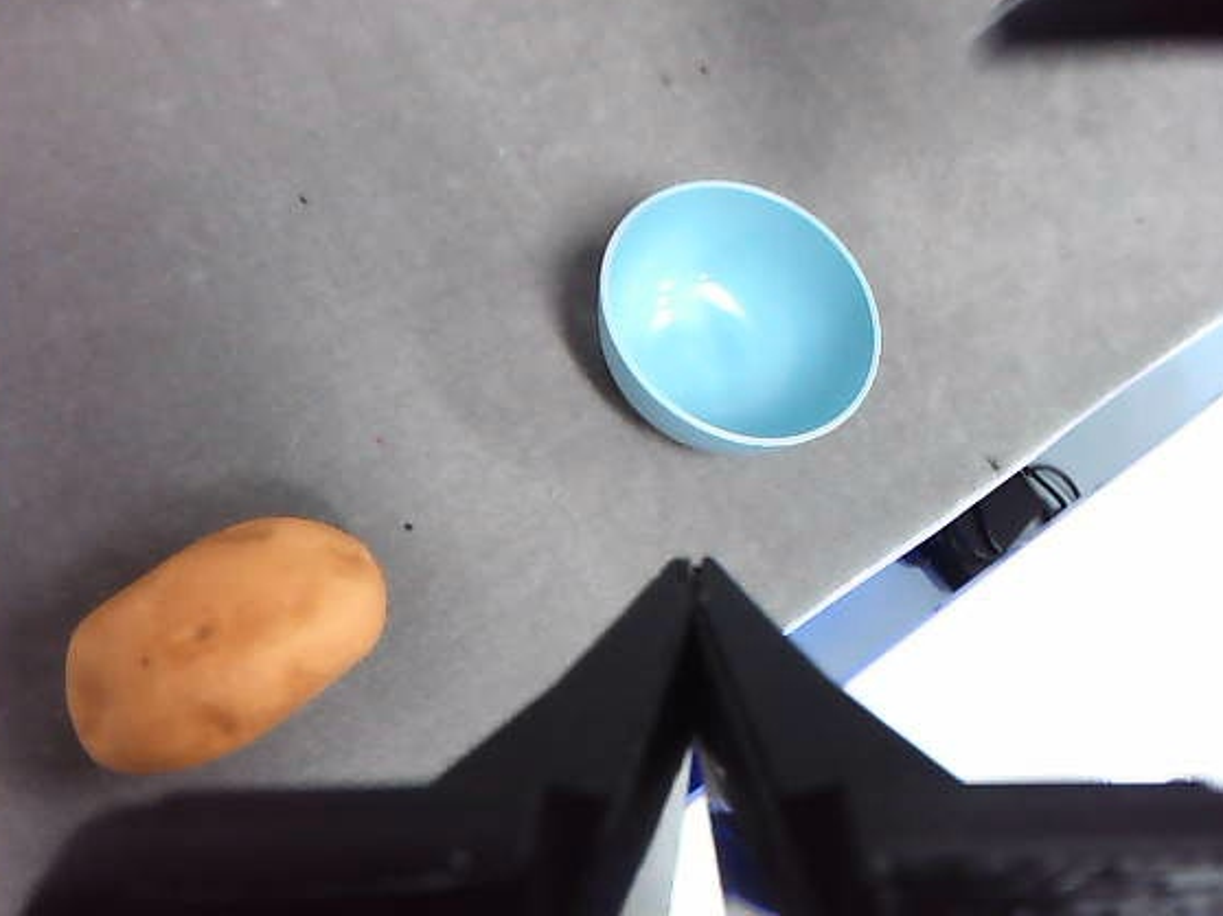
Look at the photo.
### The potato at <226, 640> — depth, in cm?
About 29.4cm.

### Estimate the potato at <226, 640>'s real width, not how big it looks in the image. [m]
About 0.061m.

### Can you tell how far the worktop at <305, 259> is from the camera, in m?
About 0.403m.

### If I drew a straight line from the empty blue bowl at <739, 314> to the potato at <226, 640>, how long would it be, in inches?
About 10.0in.

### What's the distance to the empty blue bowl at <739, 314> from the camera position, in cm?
About 45.8cm.

